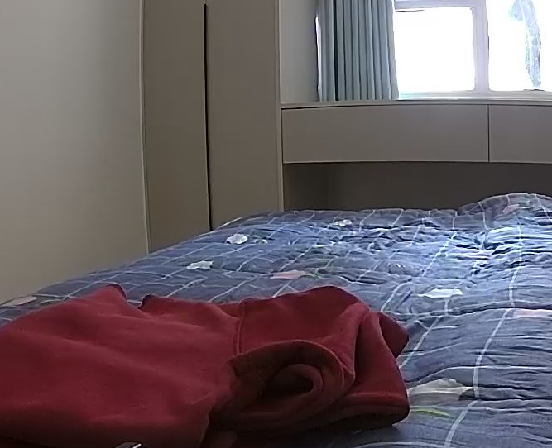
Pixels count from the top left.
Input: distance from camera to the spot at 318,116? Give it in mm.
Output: roughly 2119 mm
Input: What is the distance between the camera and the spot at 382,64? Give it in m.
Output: roughly 2.446 m
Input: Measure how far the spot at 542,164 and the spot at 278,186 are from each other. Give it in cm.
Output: roughly 91.5 cm
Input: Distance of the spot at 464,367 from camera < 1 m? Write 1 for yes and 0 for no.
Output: 1
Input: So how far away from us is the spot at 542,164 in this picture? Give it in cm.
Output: roughly 195.8 cm
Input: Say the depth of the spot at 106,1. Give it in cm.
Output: roughly 206.1 cm
